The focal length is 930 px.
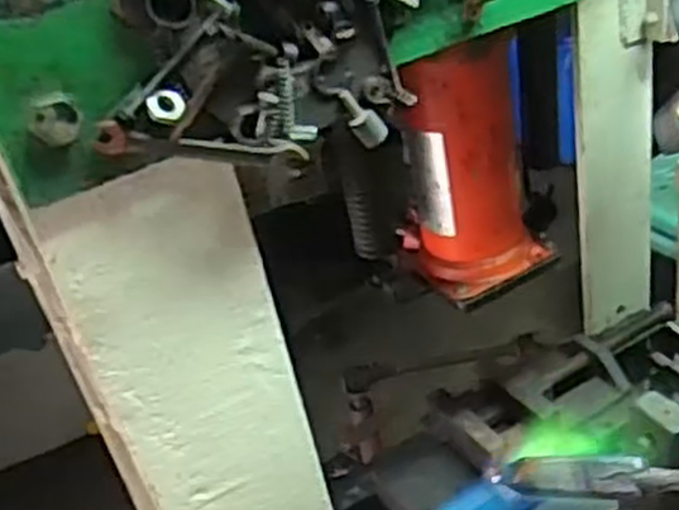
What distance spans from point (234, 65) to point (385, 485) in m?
0.672

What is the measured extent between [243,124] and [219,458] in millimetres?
271

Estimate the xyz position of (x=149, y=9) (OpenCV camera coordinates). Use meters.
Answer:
(-0.096, -0.125, 0.518)

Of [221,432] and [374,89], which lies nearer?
[374,89]

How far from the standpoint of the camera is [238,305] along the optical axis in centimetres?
65.9

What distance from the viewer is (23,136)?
1.734ft

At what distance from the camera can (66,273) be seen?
593 millimetres

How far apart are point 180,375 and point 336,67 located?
0.777ft

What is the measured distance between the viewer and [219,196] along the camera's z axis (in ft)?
2.002

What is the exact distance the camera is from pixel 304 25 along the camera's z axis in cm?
57.5

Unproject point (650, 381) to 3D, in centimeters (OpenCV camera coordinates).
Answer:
(49.8, 20.1, 143.3)

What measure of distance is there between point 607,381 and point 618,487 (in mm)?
684

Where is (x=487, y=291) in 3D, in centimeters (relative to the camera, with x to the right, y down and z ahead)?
(14.6, 3.7, 90.5)

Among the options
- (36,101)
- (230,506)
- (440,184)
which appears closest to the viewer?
(36,101)

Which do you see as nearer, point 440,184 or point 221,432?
point 221,432

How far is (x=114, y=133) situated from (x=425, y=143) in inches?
14.65

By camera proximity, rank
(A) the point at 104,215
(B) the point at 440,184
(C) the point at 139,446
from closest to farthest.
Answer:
(A) the point at 104,215 < (C) the point at 139,446 < (B) the point at 440,184

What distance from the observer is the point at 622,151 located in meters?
1.222

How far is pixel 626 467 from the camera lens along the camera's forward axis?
1.498 ft

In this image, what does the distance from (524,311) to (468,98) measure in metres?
1.966

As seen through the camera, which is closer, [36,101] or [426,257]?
[36,101]

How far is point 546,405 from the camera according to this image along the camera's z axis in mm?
1050

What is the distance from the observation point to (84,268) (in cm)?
59.7
